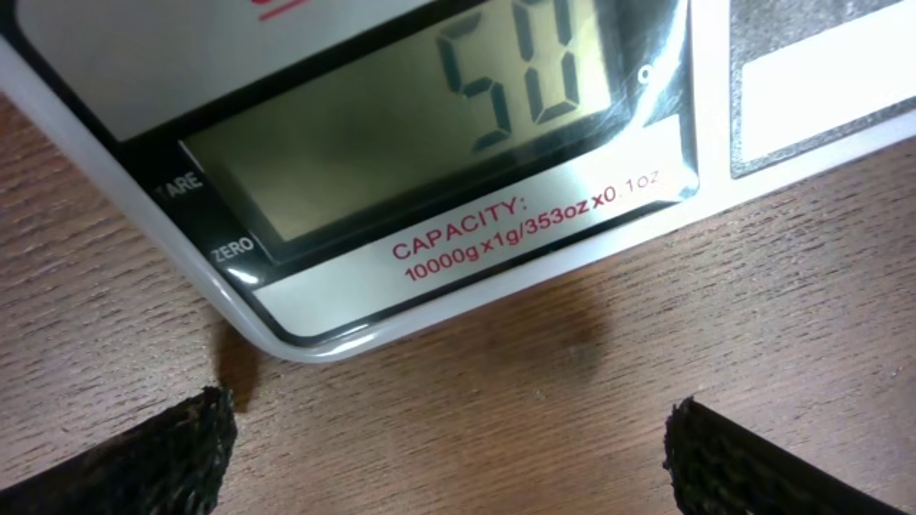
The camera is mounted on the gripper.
| hand lateral shift for the scale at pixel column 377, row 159 | 0.9 centimeters to the left |
